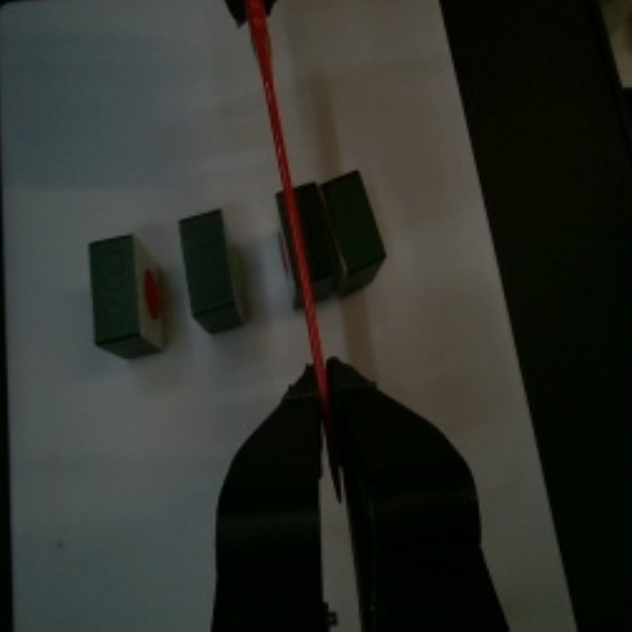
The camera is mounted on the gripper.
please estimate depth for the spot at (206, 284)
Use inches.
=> Around 6.5 in
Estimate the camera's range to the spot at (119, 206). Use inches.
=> Around 7.9 in
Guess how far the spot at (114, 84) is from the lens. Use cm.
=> Around 21.5 cm
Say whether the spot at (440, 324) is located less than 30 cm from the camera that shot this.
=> Yes
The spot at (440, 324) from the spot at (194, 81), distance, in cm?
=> Around 16.6 cm
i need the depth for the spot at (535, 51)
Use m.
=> Around 0.223 m
